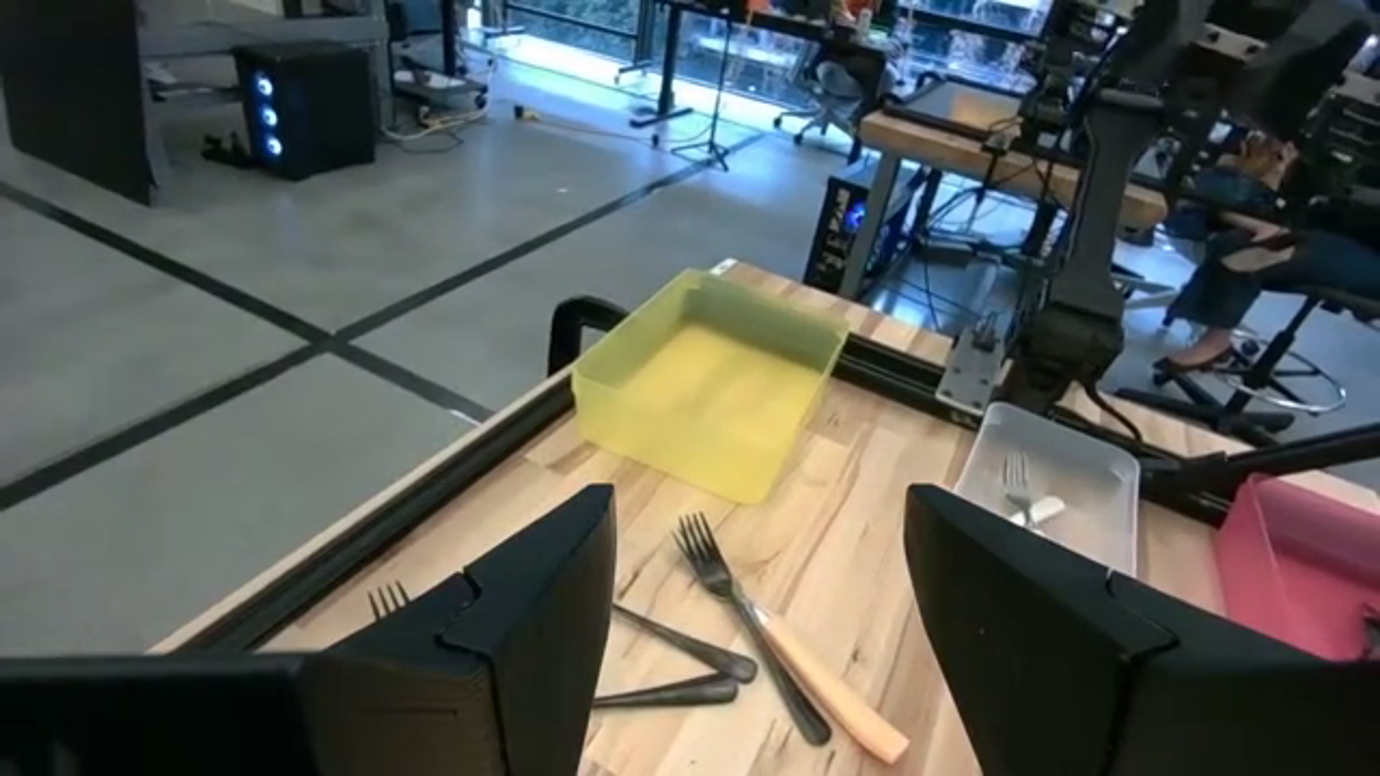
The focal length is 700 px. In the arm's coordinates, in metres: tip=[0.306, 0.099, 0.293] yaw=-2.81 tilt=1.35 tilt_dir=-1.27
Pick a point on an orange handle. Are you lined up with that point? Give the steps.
Orange handle: pixel (865, 723)
Where the gripper would land if lowered vertically: below the image
Gap right in the image: about 0.136 m
Gap up in the image: about 0.154 m
Image right, in the arm's axes = (cos(yaw), sin(yaw)) = (cos(-2.81), sin(-2.81)) = (-0.946, -0.326)
Image up, in the arm's axes = (-sin(yaw), cos(yaw)) = (0.326, -0.946)
Move = gap right * image right + gap up * image up = 0.136 * (-0.946, -0.326) + 0.154 * (0.326, -0.946) = (-0.078, -0.190) m
Goal = tip + move = (0.306, 0.099) + (-0.078, -0.190) = (0.228, -0.091) m
Distance to move = sqrt((-0.078)^2 + (-0.190)^2) = 0.205 m
Lined up (within 0.02 m)? 0.205 >= 0.02, so no
